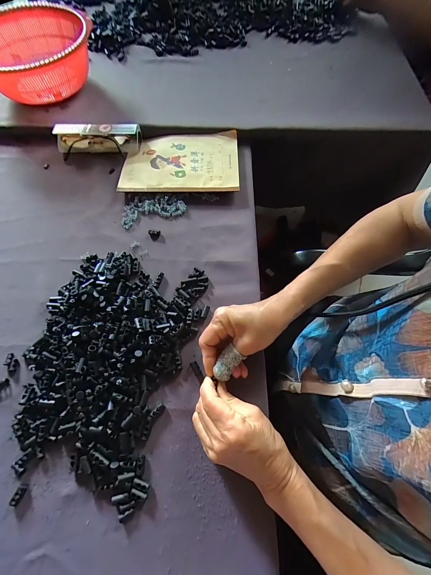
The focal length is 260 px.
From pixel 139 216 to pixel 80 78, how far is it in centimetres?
39.2

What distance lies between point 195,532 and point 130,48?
920 millimetres

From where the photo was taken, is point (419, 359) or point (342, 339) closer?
point (419, 359)

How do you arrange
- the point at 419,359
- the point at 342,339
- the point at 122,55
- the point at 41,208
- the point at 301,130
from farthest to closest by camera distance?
1. the point at 122,55
2. the point at 301,130
3. the point at 41,208
4. the point at 342,339
5. the point at 419,359

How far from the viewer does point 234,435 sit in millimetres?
240

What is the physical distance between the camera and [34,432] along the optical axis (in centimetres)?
29.9

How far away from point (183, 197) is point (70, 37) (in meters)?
0.475

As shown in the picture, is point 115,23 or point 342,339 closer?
point 342,339

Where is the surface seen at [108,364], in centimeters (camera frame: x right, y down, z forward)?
(-13.4, 9.6, 32.1)

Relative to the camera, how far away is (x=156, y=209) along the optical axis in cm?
43.6

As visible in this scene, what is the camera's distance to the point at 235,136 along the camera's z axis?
1.603ft

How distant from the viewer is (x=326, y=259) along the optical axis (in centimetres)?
32.3

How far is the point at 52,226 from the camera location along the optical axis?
1.398 ft

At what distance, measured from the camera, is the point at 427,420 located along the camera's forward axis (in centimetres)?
18.7

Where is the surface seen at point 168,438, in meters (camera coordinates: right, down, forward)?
(-0.056, 0.178, 0.302)

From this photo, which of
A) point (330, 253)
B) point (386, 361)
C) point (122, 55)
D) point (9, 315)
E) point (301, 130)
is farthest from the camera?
point (122, 55)

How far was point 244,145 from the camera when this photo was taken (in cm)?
50.5

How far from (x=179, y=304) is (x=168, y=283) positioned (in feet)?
0.145

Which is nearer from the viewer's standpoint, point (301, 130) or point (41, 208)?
point (41, 208)

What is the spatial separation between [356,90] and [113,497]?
94.1 centimetres

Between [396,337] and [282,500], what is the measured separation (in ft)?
0.623

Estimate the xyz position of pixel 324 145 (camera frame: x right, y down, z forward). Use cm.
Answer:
(22.1, -28.7, 51.9)

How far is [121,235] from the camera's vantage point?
41.9cm
